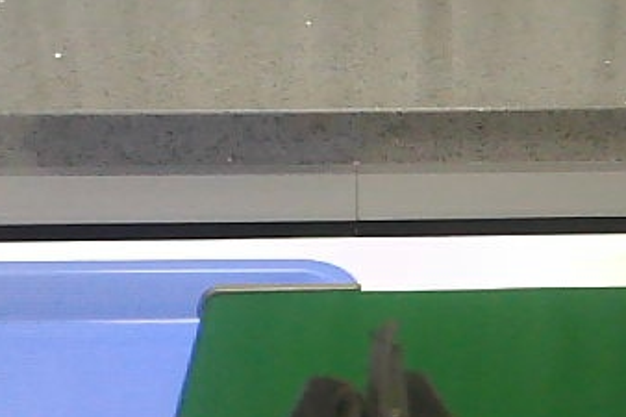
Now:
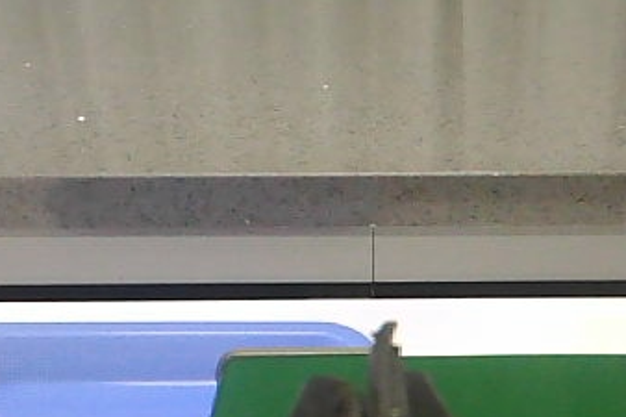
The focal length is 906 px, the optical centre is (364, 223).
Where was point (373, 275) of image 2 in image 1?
[356, 213]
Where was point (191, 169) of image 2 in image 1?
[170, 106]
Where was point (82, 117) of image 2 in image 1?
[58, 54]
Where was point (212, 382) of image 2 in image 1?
[193, 320]
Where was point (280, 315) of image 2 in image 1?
[263, 255]
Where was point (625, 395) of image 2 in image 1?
[608, 327]
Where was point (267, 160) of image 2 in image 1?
[248, 96]
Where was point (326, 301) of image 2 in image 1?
[310, 240]
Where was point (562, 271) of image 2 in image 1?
[547, 208]
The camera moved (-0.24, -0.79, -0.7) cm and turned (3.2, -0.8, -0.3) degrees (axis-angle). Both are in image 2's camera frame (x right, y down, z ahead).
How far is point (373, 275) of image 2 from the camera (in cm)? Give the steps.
Same point in image 1: (356, 213)
Lens distortion: small
With the camera's turn undone = (356, 213) rotated by (-3.2, 0.8, 0.3) degrees = (369, 264)
Disparity in y = 264 − 275 = -11 px
Pixels from centre = 264 − 223 = 41 px
Depth = (focal length × move down − pixels from centre × move ahead) ÷ disparity = (906 × (-0.79) − 41 × (-0.7)) ÷ (-11) = (-715.74 − (-28.7)) ÷ (-11) = -687.04 ÷ (-11) = 62.5 cm
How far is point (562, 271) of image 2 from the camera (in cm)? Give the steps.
Same point in image 1: (547, 208)
Lens distortion: small
With the camera's turn undone = (547, 208) rotated by (-3.2, 0.8, 0.3) degrees = (560, 260)
Disparity in y = 260 − 271 = -11 px
Pixels from centre = 260 − 223 = 37 px
Depth = (focal length × move down − pixels from centre × move ahead) ÷ disparity = (906 × (-0.79) − 37 × (-0.7)) ÷ (-11) = (-715.74 − (-25.9)) ÷ (-11) = -689.84 ÷ (-11) = 62.7 cm
